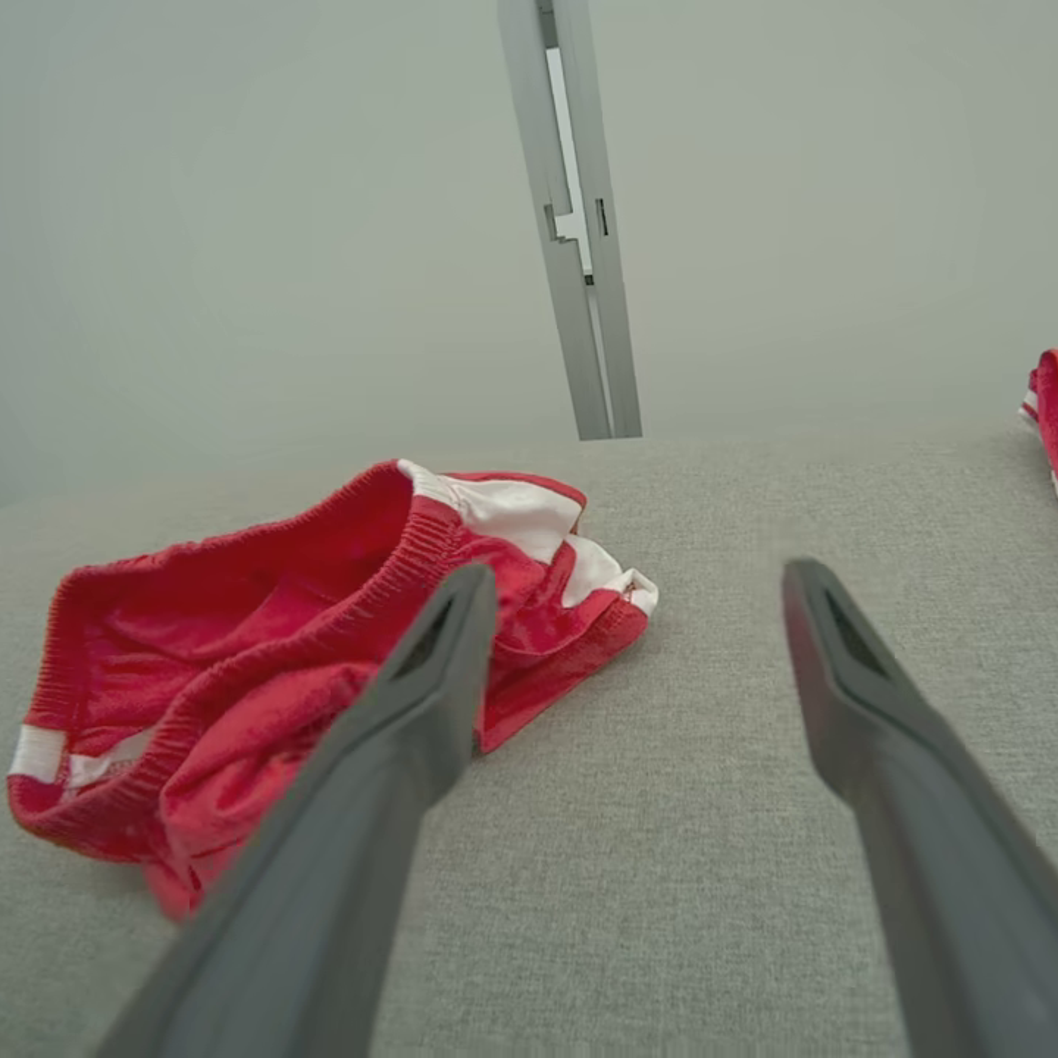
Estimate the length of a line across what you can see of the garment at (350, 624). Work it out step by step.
True span: about 21.5 cm
Edges: (12, 806), (584, 499)
Span in the image = sqrt((584 - 12)^2 + (806 - 499)^2) = 649 px
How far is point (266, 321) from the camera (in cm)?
85.3
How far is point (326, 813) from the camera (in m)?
0.069
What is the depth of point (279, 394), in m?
0.901
